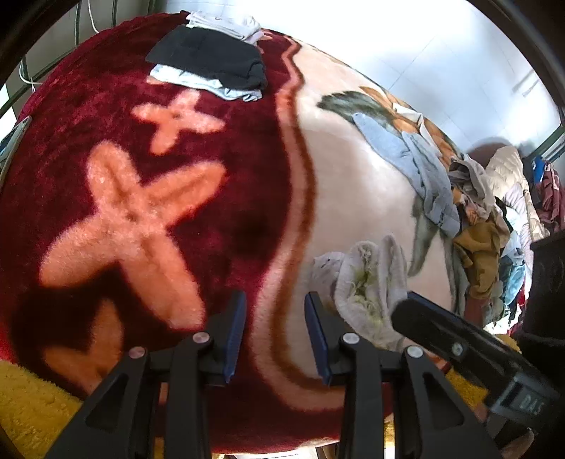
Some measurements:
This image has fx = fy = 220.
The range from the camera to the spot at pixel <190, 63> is 17 centimetres.
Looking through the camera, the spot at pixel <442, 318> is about 7 centimetres away.
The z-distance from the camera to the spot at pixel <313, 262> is 19 centimetres.
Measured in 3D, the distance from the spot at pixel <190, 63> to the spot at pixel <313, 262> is 25 centimetres.
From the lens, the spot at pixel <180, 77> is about 18 centimetres away.
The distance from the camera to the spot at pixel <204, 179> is 17 centimetres.
